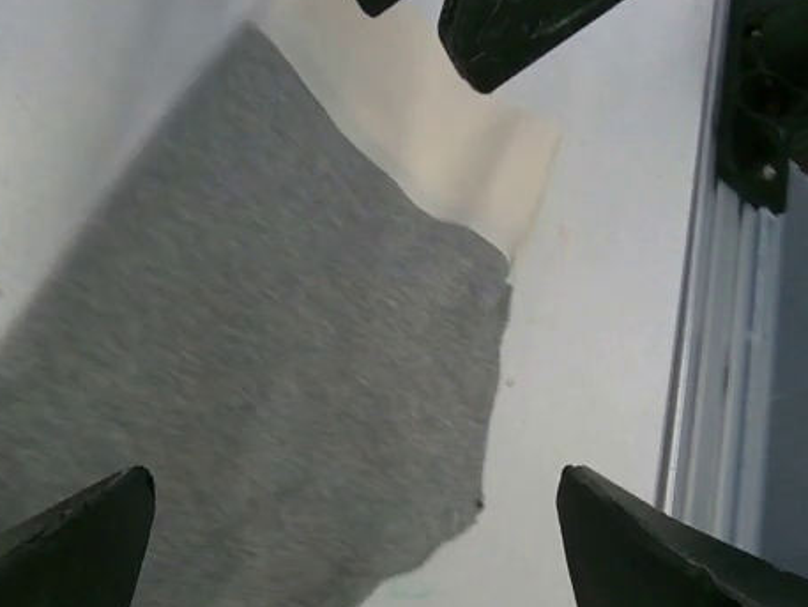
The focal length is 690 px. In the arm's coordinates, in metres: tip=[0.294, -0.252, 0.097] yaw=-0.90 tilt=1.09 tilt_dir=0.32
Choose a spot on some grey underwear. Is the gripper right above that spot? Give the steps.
Grey underwear: pixel (243, 377)
Going straight down, the gripper lands at: (222, 473)
Gap right in the image ≈ 0.006 m
Gap up in the image ≈ 0.030 m
Image right, in the arm's axes = (cos(yaw), sin(yaw)) = (cos(-0.90), sin(-0.90)) = (0.622, -0.783)
Image up, in the arm's axes = (-sin(yaw), cos(yaw)) = (0.783, 0.622)
Move = gap right × image right + gap up × image up = 0.006 × (0.622, -0.783) + 0.030 × (0.783, 0.622) = (0.027, 0.014) m
New position = tip + move = (0.294, -0.252) + (0.027, 0.014) = (0.321, -0.238) m
Distance to move = √(0.027² + 0.014²) = 0.030 m
Lined up (within 0.02 m)? 0.030 ≥ 0.02, so no
